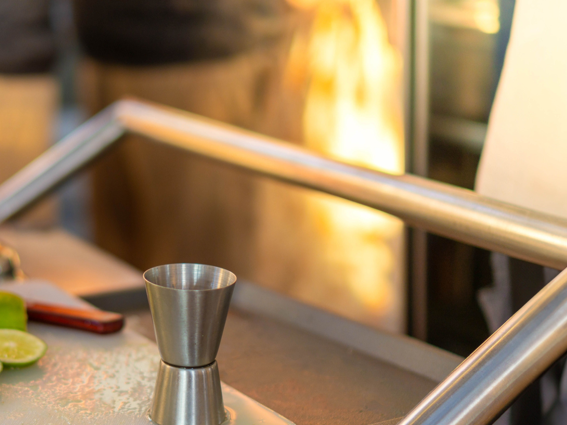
Judging by eye, the knife is 75.0 cm from the camera.
Judging by eye, point (x=79, y=404) is 65.2 cm from the camera.
Judging by eye, the stainless steel jigger @ (x=188, y=343) is 60.8 cm from the camera.
Judging by eye, point (x=329, y=123) is 123.2 cm from the camera.
Judging by eye, point (x=81, y=401) is 65.7 cm from the camera.
